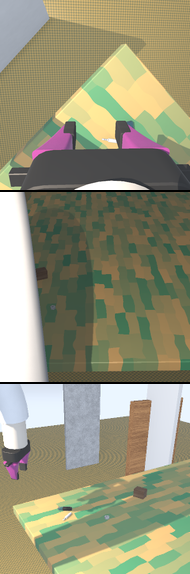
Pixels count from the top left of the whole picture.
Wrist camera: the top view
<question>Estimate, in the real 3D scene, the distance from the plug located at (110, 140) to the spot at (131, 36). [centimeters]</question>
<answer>In the real scene, the plug located at (110, 140) and the spot at (131, 36) are separated by 101.6 centimeters, point to point.</answer>
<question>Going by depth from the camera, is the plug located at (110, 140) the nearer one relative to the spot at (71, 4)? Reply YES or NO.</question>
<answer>YES.</answer>
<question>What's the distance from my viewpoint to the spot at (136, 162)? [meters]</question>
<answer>Along the camera's viewing axis, the spot at (136, 162) is 0.083 meters out.</answer>
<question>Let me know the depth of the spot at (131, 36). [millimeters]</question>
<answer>Seen from the camera, the spot at (131, 36) lies at a depth of 1187 millimeters.</answer>
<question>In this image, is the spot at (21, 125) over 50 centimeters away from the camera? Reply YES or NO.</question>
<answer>YES.</answer>
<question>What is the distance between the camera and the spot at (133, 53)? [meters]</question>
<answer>The estimated depth of the spot at (133, 53) from the camera is 0.315 meters.</answer>
